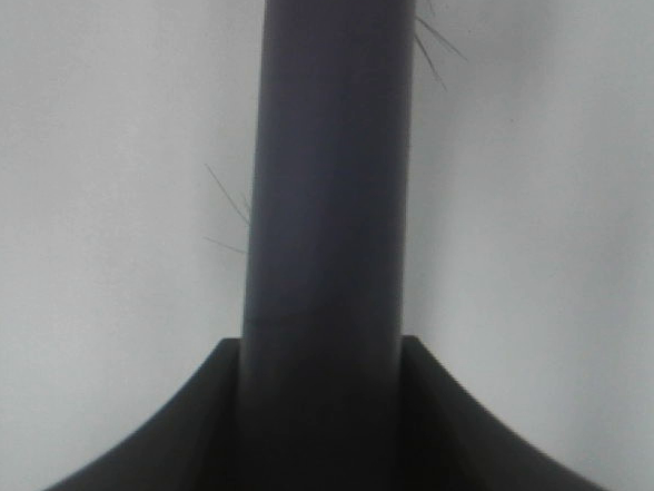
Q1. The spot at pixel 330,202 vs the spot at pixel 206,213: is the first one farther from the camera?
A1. No.

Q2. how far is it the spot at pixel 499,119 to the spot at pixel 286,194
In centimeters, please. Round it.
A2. ~15 centimeters.

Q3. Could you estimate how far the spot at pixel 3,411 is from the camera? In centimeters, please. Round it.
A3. ~23 centimeters.

